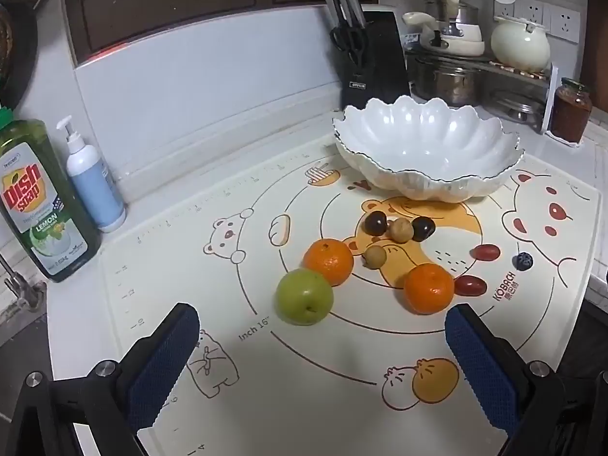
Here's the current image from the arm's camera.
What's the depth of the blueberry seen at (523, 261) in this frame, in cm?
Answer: 26.5 centimetres from the camera.
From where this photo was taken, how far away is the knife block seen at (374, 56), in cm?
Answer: The depth is 52.5 centimetres.
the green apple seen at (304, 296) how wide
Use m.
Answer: Maybe 0.048 metres.
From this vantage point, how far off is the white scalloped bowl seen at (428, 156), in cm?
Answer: Roughly 45.7 centimetres from the viewpoint.
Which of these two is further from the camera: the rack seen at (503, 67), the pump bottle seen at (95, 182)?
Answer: It's the rack.
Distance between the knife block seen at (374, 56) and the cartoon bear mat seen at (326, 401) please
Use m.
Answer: approx 0.577 metres
